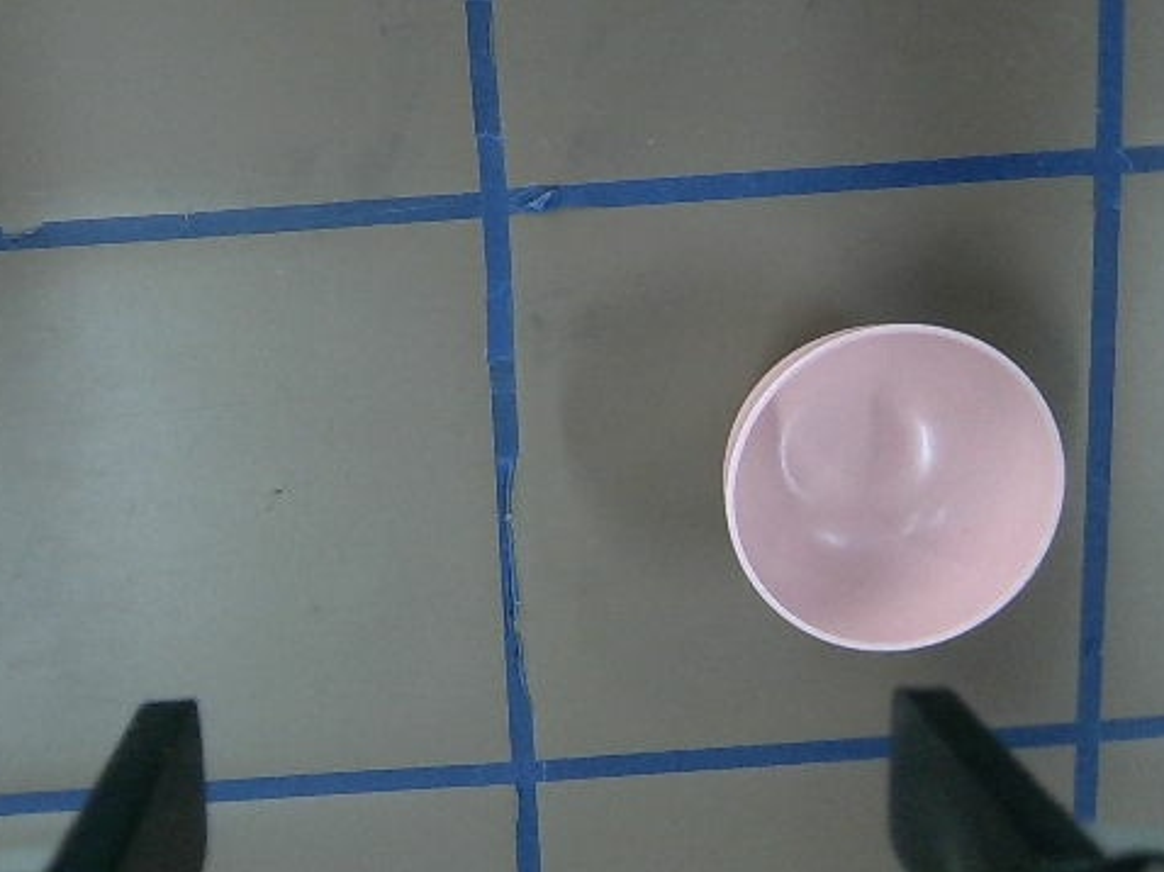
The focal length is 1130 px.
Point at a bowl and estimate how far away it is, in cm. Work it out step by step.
Position in the image: (897, 468)
Opposite edges: (893, 325), (893, 649)
Span in pixels = 649 - 325 = 324 px
True span ≈ 11.6 cm
Depth = focal length * true span / span in pixels = 1130 * 11.6 / 324 = 40.5 cm
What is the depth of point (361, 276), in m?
0.43
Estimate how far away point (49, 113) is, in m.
0.42
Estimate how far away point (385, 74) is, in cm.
41.9
